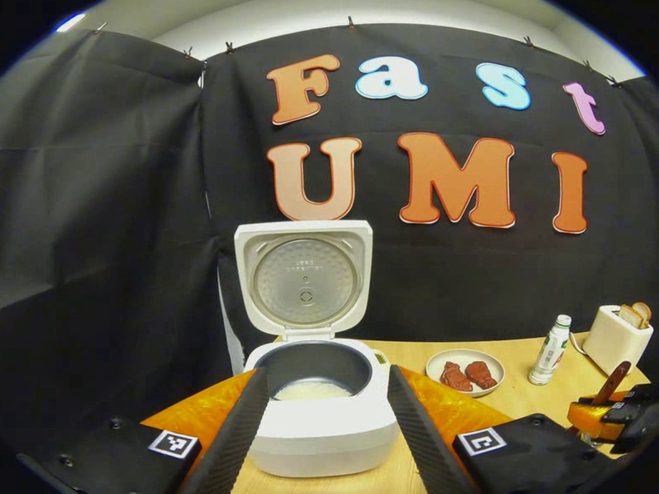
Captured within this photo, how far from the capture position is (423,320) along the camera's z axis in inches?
31.33

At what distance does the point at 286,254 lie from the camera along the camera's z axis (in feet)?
1.537

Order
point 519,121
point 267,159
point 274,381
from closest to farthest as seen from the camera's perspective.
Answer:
point 274,381 < point 519,121 < point 267,159

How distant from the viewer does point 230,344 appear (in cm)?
107.2

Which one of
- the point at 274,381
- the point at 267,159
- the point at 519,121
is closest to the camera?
the point at 274,381

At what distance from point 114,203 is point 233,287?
63.0cm

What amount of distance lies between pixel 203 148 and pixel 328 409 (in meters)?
1.115

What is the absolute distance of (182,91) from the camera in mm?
810

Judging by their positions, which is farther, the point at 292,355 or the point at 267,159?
the point at 267,159

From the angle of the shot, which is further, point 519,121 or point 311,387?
point 519,121

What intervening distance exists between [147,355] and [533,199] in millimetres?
1305

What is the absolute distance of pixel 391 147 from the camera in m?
0.749

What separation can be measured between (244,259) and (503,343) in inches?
30.60

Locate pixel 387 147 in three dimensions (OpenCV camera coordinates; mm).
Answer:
(177, -349, 755)

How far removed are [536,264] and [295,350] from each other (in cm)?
73.8

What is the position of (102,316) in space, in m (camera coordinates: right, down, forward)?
(-0.610, 0.200, 0.500)

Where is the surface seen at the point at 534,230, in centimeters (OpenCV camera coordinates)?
(61.2, -6.8, 62.8)

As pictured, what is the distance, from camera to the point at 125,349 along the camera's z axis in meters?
0.558

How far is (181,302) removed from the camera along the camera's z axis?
0.831 meters

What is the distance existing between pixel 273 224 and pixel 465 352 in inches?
24.41

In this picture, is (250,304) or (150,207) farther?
(150,207)

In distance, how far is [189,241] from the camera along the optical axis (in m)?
0.894

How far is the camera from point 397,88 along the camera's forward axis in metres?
0.702
